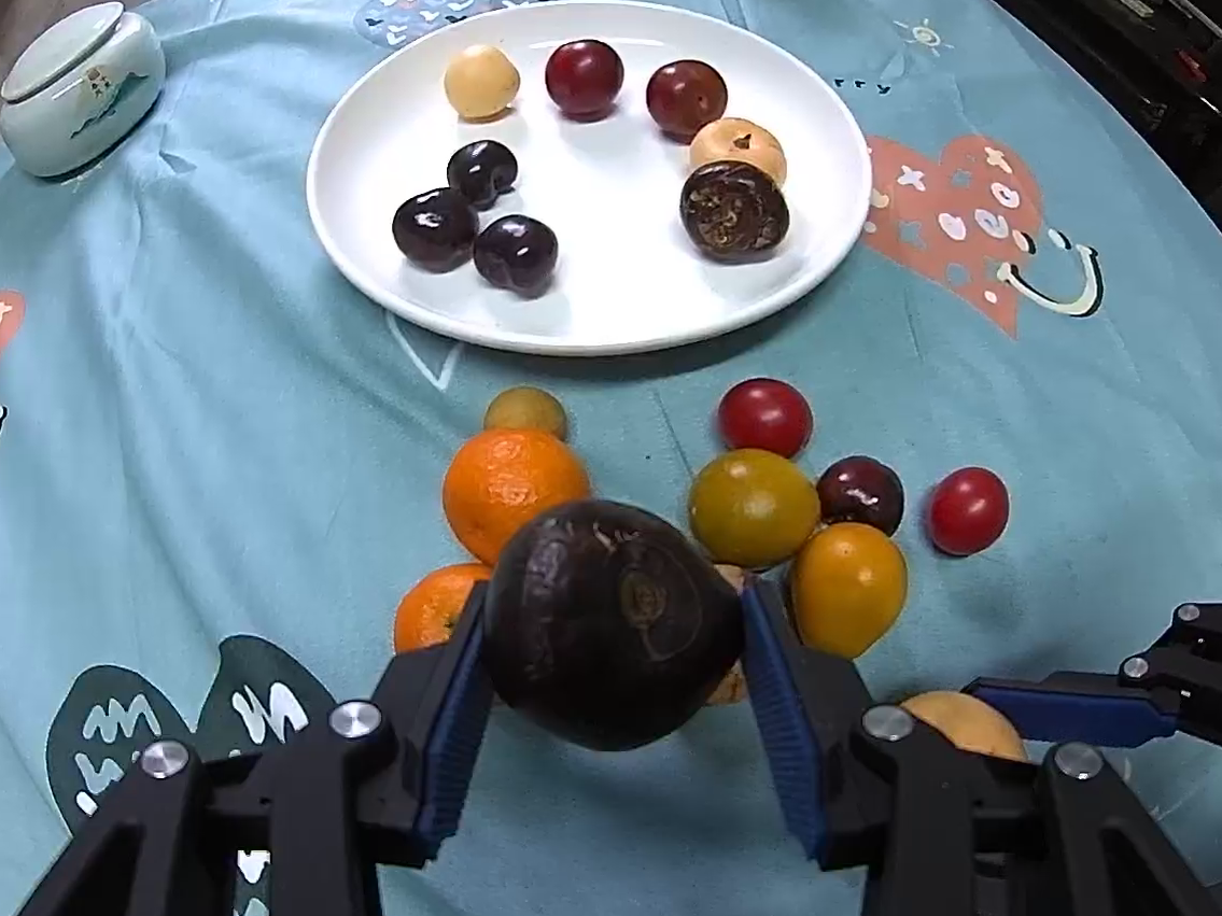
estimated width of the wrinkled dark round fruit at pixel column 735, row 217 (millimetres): 42
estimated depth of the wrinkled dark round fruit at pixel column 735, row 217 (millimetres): 246
